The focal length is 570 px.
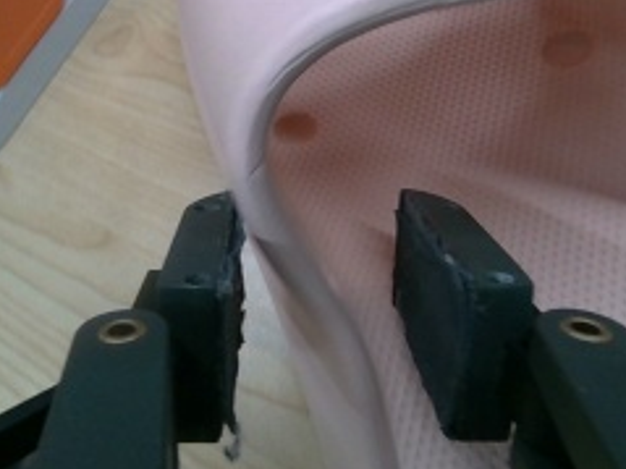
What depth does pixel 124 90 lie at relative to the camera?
18.0 centimetres

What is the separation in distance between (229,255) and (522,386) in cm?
4.2

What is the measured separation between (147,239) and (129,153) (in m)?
0.031

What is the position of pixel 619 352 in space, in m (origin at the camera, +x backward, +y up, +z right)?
(-0.068, -0.013, 0.035)

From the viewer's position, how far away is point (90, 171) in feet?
0.559

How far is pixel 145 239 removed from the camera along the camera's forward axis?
15.8 cm

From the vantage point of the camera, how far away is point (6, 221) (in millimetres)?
169

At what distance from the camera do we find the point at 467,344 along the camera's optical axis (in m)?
0.075

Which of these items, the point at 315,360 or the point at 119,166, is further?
the point at 119,166

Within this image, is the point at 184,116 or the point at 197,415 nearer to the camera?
the point at 197,415

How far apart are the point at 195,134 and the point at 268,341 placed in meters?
0.067

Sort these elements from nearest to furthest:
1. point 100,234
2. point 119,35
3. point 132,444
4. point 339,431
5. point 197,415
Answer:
point 132,444
point 197,415
point 339,431
point 100,234
point 119,35

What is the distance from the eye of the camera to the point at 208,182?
162 millimetres

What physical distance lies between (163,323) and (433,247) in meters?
0.039

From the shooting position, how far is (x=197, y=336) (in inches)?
2.88

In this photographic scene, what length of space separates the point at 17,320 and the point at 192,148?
0.070m

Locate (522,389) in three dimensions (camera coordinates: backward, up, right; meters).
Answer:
(-0.075, -0.020, 0.027)

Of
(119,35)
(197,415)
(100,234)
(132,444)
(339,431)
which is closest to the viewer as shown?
(132,444)

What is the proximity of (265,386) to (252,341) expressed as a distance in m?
0.011

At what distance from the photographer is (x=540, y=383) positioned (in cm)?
6.9

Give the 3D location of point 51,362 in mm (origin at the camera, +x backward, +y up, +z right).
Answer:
(-150, -34, -70)

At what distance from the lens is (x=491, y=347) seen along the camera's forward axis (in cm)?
7.5

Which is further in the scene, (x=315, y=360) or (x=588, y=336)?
(x=315, y=360)
